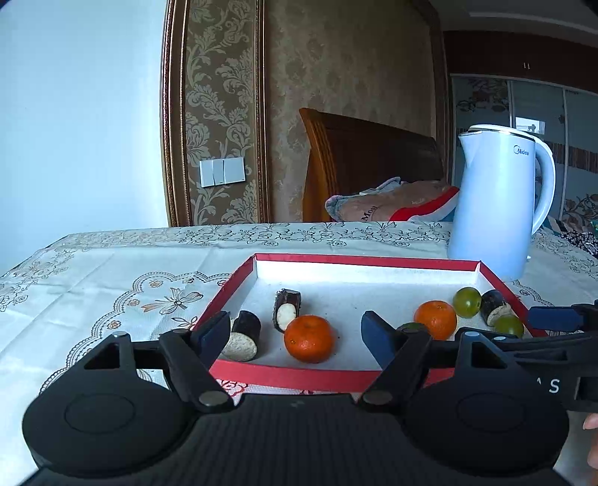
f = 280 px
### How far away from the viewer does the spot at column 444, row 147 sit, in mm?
2651mm

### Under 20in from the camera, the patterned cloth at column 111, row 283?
yes

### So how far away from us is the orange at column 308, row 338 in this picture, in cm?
21.6cm

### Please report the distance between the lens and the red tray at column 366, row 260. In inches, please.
13.8in

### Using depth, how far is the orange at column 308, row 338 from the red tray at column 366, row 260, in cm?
16.6cm

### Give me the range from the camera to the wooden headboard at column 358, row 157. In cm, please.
135.2cm

